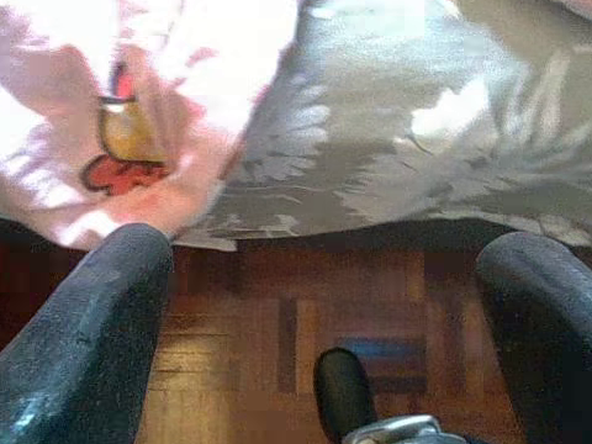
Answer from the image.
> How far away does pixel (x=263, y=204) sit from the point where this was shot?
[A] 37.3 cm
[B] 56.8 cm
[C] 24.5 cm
[A] 37.3 cm
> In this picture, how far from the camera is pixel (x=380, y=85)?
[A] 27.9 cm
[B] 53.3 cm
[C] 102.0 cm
[A] 27.9 cm
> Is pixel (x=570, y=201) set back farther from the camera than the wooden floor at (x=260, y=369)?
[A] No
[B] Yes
[A] No
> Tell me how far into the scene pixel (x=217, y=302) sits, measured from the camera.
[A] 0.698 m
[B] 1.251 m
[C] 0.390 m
[A] 0.698 m
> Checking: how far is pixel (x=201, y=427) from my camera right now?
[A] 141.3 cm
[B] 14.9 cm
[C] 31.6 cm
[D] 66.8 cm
[D] 66.8 cm
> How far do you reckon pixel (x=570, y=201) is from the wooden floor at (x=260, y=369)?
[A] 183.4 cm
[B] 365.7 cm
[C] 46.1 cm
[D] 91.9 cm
[C] 46.1 cm
